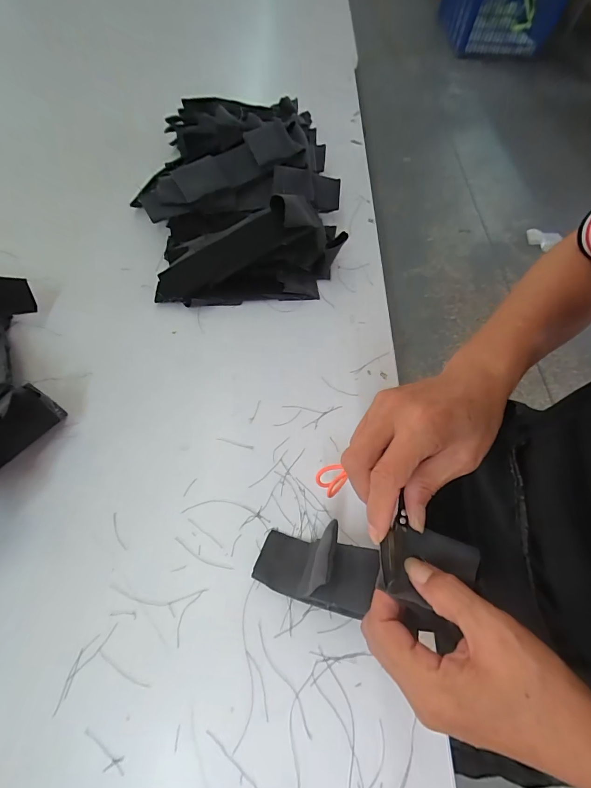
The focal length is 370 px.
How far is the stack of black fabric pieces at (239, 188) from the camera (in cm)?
50.6
